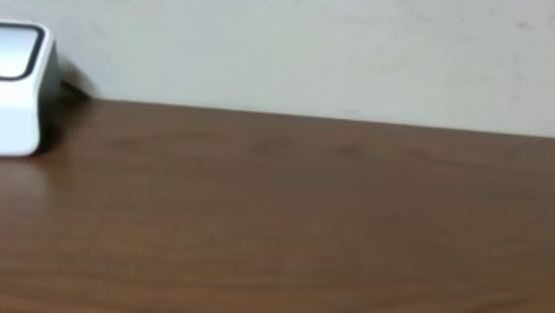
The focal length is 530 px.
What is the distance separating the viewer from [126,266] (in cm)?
35.2

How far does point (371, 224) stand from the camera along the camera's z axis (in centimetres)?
41.0

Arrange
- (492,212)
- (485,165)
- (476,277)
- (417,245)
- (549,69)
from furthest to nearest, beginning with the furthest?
(549,69)
(485,165)
(492,212)
(417,245)
(476,277)

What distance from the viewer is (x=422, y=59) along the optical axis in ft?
1.829

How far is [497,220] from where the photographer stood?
0.424 meters

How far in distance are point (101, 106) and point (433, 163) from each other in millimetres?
347

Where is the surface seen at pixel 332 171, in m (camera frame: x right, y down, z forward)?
(0.052, 0.015, 0.482)

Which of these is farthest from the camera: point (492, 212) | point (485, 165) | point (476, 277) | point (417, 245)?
point (485, 165)

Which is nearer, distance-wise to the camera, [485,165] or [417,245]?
[417,245]

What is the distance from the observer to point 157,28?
559mm

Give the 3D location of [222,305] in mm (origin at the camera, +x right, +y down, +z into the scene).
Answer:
(-33, 92, 322)

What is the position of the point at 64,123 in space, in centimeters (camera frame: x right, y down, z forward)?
(-20.6, -3.1, 53.7)

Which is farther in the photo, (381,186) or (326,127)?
(326,127)

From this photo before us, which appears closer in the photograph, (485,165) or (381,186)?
(381,186)

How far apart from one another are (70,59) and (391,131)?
13.60 inches

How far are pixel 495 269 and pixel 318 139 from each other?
231 millimetres

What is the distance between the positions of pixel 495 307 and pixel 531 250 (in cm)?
8.3

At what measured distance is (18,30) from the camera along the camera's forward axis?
0.507 m

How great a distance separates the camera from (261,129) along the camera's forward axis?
1.809 feet

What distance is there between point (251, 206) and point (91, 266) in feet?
0.421

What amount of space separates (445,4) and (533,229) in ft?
0.806

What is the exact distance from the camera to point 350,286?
34.5cm

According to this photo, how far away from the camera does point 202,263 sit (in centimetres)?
35.9
